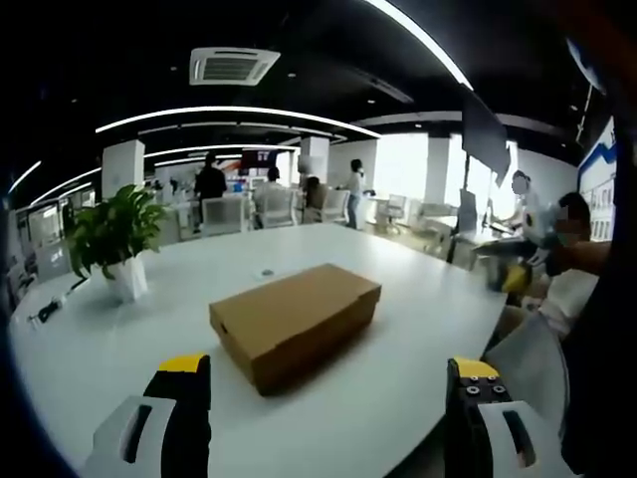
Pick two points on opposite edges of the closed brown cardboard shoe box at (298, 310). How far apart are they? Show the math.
True size ≈ 17.3 cm
Edges: (278, 279), (328, 356)
Size in pixels = sqrt((328 - 278)^2 + (356 - 279)^2) = 92 px
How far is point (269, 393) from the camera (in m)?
0.26
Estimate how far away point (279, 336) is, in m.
0.27
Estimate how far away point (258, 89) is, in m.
2.69
